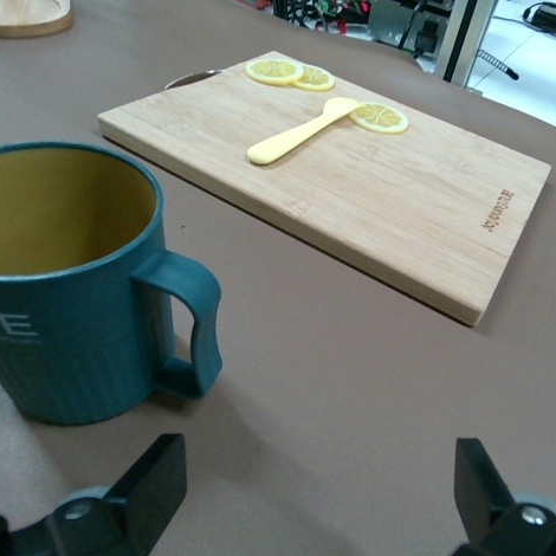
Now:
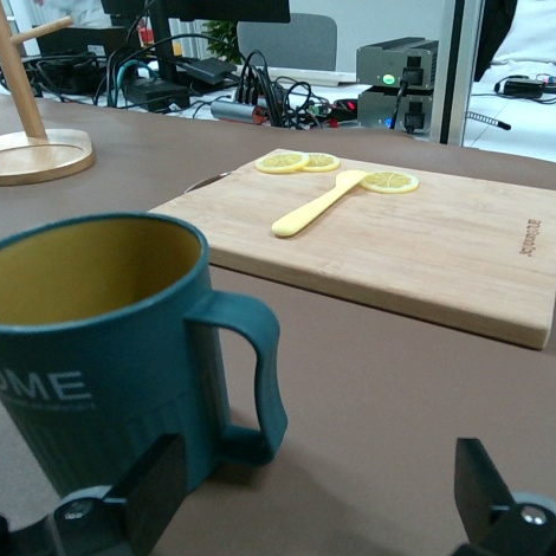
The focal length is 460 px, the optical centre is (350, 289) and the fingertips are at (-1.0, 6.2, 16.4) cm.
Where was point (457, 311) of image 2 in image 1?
[405, 277]
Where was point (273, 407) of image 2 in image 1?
[208, 355]
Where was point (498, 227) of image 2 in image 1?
[470, 193]
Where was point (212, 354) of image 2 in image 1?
[158, 301]
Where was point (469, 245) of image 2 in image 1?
[436, 208]
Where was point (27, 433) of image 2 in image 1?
out of view
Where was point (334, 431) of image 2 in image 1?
[266, 373]
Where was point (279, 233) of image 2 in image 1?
[254, 160]
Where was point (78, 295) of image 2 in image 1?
[29, 225]
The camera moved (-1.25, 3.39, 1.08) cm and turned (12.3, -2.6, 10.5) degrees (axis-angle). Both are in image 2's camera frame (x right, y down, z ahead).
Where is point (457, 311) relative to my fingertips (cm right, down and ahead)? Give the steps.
In image 1: (405, 277)
Lens distortion: small
Without the rotation = (405, 277) rotated by (-12.3, 2.6, -10.5) degrees = (433, 364)
Disparity in y = 364 - 311 = 53 px
Pixels from centre = 364 - 289 = 75 px
Depth = (focal length * move down - pixels from centre * move ahead) / disparity = (460 * 3.39 - 75 * 1.08) / 53 = (1559.4 - 81) / 53 = 1478.4 / 53 = 27.9 cm
Right of the camera = (x - centre x) * depth / focal length = (457 - 350) * 27.9 / 460 = 6.5 cm
Down from the camera = (y - centre y) * depth / focal length = (311 - 289) * 27.9 / 460 = 1.3 cm
Offset = (right, down, depth) - fingertips = (6.5, 1.3, 27.9) - (-1.0, 6.2, 16.4) = (7.5, -4.9, 11.5) cm
Between the fingers? no
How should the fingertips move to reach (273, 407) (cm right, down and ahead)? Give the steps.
In image 1: (208, 355)
Lens distortion: small
Without the rotation = (208, 355) rotated by (-12.3, 2.6, -10.5) degrees = (247, 483)
Disparity in y = 483 - 407 = 76 px
Pixels from centre = 483 - 289 = 194 px
Depth = (focal length * move down - pixels from centre * move ahead) / disparity = (460 * 3.39 - 194 * 1.08) / 76 = (1559.4 - 209.52) / 76 = 1349.88 / 76 = 17.8 cm
Right of the camera = (x - centre x) * depth / focal length = (273 - 350) * 17.8 / 460 = -3.0 cm
Down from the camera = (y - centre y) * depth / focal length = (407 - 289) * 17.8 / 460 = 4.6 cm
Offset = (right, down, depth) - fingertips = (-3.0, 4.6, 17.8) - (-1.0, 6.2, 16.4) = (-2.0, -1.6, 1.4) cm
Between the fingers? no
